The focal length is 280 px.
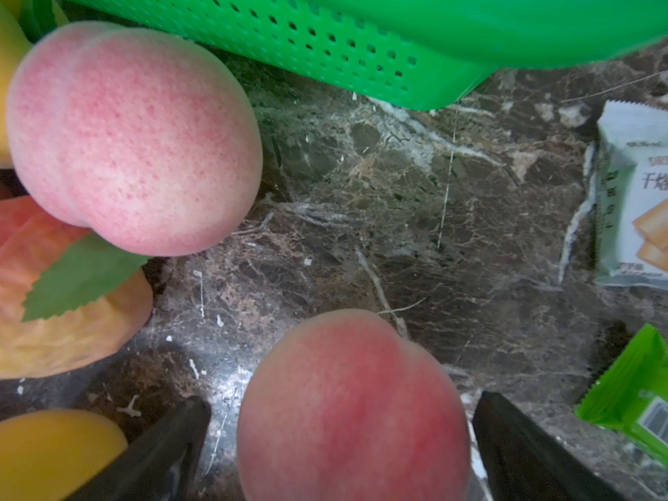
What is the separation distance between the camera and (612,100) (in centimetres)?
14.3

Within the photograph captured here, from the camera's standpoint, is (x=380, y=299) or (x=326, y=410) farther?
(x=380, y=299)

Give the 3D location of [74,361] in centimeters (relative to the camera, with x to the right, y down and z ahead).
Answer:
(-10.9, 4.4, 12.3)

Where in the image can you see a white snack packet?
[655,196]

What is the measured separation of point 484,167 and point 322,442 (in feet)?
0.468

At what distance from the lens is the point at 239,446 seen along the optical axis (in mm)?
83

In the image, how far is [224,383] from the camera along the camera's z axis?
0.155 m

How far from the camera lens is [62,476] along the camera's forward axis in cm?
11.2

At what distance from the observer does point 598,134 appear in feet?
0.469

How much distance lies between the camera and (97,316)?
12.0 centimetres

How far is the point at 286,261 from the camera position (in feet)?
0.507

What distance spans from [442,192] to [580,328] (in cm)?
9.6

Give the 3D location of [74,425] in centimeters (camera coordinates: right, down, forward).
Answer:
(-11.2, 7.1, 12.6)

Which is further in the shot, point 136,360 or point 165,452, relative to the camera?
point 136,360

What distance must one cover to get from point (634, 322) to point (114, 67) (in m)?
0.240

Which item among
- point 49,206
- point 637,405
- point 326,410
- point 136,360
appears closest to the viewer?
point 326,410

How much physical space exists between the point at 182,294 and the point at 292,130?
0.342ft

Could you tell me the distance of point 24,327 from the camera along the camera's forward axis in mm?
105
